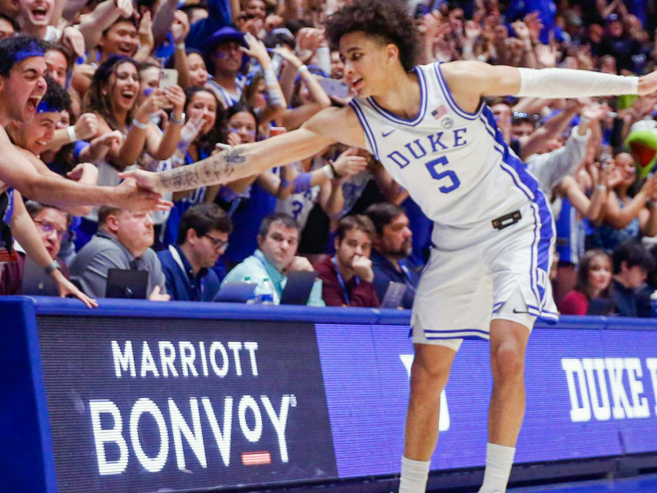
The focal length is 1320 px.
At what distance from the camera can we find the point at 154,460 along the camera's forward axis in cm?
564

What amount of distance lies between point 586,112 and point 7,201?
3.28 m

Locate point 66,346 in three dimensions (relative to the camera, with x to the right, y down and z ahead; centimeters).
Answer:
(-108, 41, 545)

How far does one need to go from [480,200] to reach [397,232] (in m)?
3.58

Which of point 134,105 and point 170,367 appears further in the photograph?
point 134,105

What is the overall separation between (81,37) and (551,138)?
12.2 ft

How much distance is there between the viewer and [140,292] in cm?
595

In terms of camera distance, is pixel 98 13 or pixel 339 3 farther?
pixel 339 3

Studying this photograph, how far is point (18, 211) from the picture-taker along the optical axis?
597 centimetres

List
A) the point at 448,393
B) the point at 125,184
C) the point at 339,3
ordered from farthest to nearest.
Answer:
the point at 339,3 > the point at 448,393 > the point at 125,184

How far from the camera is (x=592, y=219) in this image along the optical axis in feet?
37.7

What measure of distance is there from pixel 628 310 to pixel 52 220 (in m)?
5.25

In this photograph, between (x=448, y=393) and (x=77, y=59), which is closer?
(x=448, y=393)

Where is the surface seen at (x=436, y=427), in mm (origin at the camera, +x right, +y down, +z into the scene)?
(448, 751, 5558)

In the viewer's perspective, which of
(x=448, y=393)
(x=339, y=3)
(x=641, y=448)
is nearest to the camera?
(x=448, y=393)

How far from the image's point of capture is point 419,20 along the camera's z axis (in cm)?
1147

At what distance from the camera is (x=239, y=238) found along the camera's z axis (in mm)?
9054

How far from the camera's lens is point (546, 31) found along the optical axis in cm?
1763

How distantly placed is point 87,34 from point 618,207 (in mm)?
5012

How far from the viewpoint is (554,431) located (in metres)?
7.81

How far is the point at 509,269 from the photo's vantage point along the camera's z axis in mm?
5316

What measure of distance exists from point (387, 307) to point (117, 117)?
80.1 inches

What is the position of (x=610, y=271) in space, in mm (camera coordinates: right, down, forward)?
(2163, 187, 10306)
